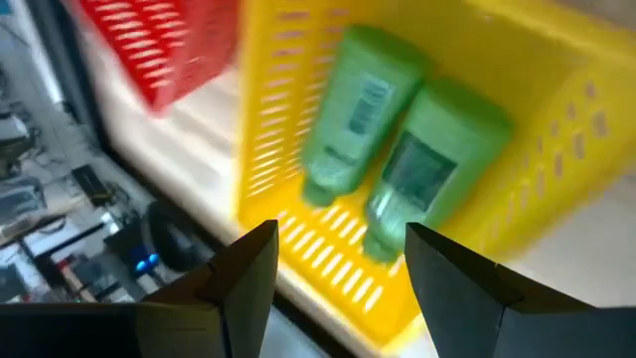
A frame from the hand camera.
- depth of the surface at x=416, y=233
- 0.096 m
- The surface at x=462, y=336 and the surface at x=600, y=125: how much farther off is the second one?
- 0.031 m
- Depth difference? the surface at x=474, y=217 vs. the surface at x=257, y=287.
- 0.076 m
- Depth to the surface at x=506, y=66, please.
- 0.112 m
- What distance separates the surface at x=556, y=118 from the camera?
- 0.111 m
